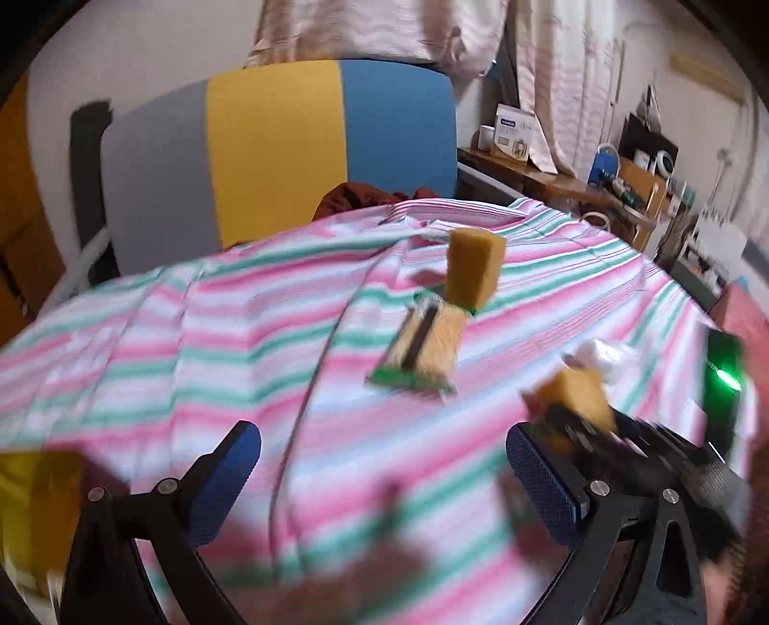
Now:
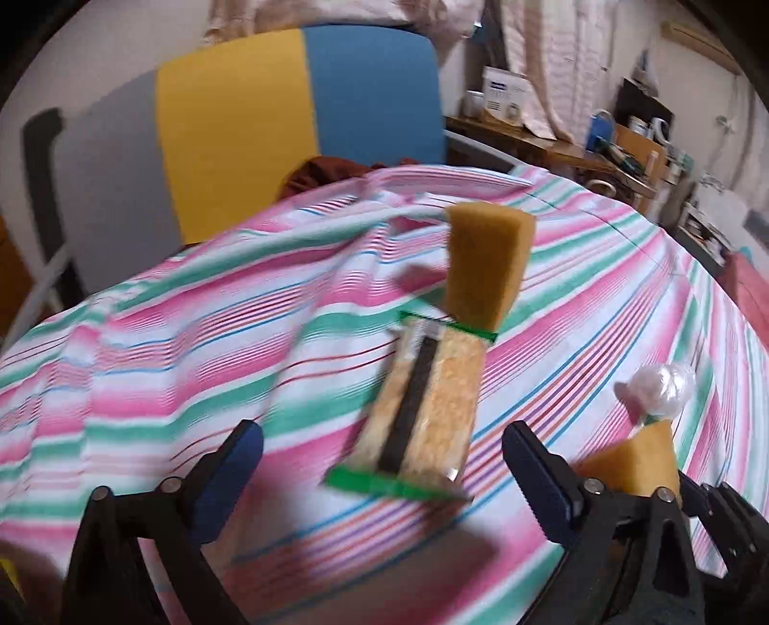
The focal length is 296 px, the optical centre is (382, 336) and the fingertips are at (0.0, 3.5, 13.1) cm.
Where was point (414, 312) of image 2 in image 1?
[424, 293]
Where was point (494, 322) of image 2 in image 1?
[475, 305]
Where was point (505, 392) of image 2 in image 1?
[478, 347]
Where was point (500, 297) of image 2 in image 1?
[478, 290]
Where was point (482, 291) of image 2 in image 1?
[467, 285]
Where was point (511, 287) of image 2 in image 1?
[487, 285]
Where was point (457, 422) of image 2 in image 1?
[447, 348]
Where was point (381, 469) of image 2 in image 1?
[403, 368]
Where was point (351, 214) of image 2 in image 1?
[382, 231]
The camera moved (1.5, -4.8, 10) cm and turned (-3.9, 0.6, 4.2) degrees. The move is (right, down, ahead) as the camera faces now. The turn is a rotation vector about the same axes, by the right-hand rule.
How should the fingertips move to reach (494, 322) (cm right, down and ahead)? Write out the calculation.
In image 1: (475, 305)
Lens distortion: small
Without the rotation = (475, 305) rotated by (3.9, -0.6, -4.2) degrees = (469, 278)
Shift in y = 278 − 322 = -44 px
Pixels from centre = 278 − 336 = -58 px
Depth = (focal length × move down − pixels from centre × move ahead) ÷ shift = (296 × (-4.8) − (-58) × 10) ÷ (-44) = (-1420.8 − (-580)) ÷ (-44) = -840.8 ÷ (-44) = 19.1 cm
Right of the camera ≈ 7.7 cm
Down from the camera ≈ -0.9 cm
Offset = (right, down, depth) − fingertips = (7.7, -0.9, 19.1) − (0.0, 3.5, 13.1) = (7.7, -4.4, 6.0) cm
Between the fingers? no
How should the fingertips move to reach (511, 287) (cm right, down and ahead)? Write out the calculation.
In image 1: (487, 285)
Lens distortion: small
Without the rotation = (487, 285) rotated by (3.9, -0.6, -4.2) degrees = (480, 257)
Shift in x = 480 − 511 = -31 px
Pixels from centre = 480 − 382 = 98 px
Depth = (focal length × move right − pixels from centre × move ahead) ÷ shift = (296 × 1.5 − 98 × 10) ÷ (-31) = (444 − 980) ÷ (-31) = -536 ÷ (-31) = 17.3 cm
Right of the camera ≈ 8.2 cm
Down from the camera ≈ -3.1 cm
Offset = (right, down, depth) − fingertips = (8.2, -3.1, 17.3) − (0.0, 3.5, 13.1) = (8.2, -6.6, 4.2) cm
Between the fingers? no
